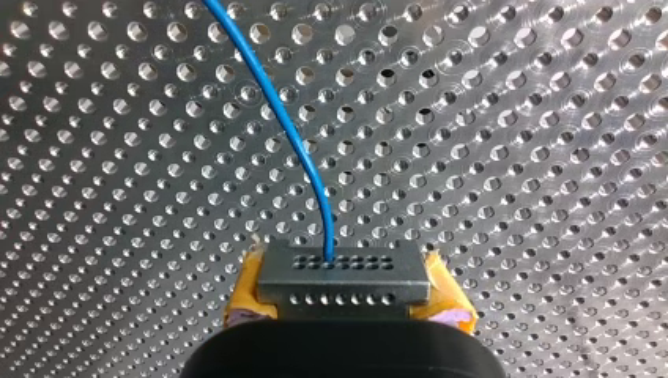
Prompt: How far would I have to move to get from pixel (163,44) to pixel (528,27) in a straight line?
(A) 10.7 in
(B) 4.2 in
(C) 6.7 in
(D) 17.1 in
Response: C

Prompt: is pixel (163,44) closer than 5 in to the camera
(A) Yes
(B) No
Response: B

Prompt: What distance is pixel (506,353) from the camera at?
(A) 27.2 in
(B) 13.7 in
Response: B

